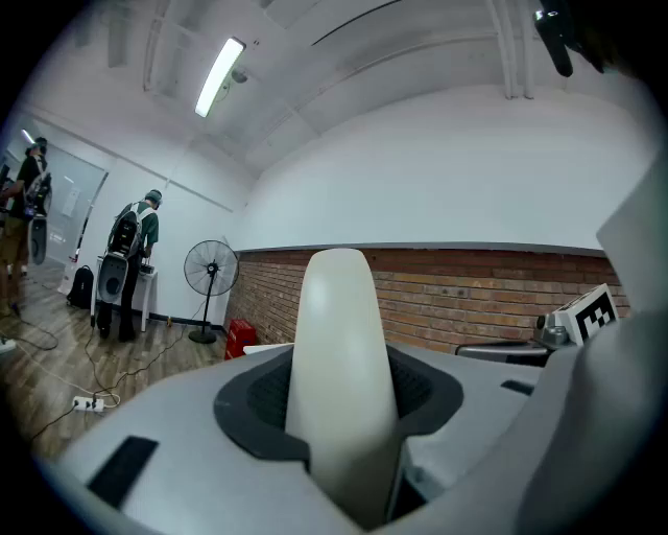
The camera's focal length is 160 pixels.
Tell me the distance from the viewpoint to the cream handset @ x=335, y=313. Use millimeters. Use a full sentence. The distance between the lens and the cream handset @ x=335, y=313 is 96 millimeters.
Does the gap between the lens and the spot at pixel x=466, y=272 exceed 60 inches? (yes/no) no
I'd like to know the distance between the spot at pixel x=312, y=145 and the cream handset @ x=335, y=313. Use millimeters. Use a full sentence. The real-world distance between the spot at pixel x=312, y=145 and the cream handset @ x=335, y=313 is approximately 2445 millimeters.
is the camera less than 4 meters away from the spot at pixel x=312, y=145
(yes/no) yes
